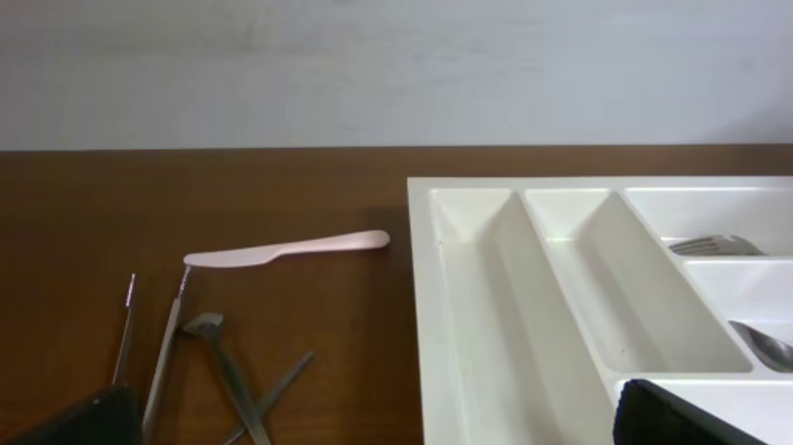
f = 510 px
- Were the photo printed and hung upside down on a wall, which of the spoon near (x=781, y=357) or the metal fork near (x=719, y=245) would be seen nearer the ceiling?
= the spoon
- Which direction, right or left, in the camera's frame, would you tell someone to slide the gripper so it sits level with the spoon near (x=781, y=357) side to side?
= right
